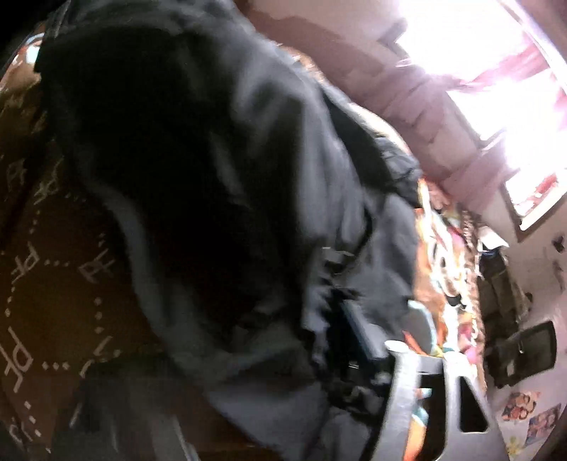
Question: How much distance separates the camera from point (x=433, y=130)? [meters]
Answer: 0.872

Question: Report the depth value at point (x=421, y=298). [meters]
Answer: 0.247

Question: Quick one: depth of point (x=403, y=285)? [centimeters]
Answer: 19.0

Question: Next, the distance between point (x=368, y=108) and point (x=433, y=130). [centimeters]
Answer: 40.1

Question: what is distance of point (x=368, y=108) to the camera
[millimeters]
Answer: 944

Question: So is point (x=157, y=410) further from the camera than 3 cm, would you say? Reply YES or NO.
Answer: YES

